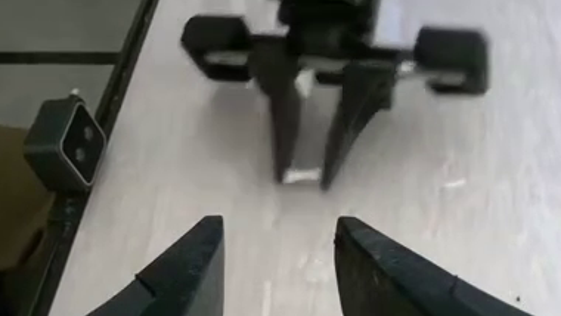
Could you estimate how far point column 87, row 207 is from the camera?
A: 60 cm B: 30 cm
B
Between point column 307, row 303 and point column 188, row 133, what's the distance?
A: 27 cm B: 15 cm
B
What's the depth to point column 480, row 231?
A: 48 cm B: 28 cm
B
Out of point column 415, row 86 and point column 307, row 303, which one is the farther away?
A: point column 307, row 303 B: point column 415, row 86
B
